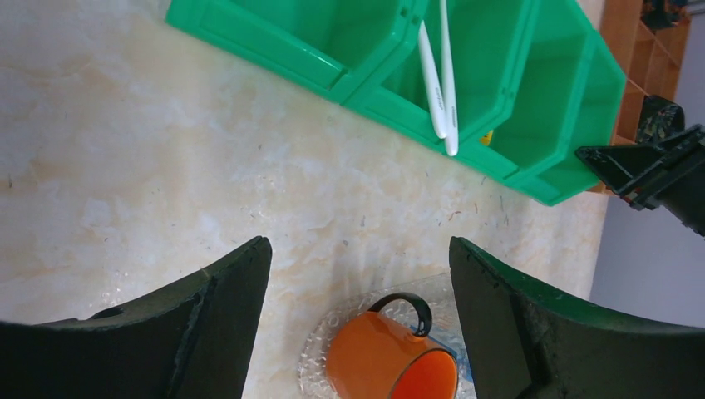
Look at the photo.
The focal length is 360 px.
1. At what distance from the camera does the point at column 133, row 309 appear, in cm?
7.5 cm.
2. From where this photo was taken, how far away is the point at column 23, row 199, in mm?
190 mm.
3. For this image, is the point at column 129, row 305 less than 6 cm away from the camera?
No.
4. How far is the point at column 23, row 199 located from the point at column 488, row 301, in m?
0.235 m.
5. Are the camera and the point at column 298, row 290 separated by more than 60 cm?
No.
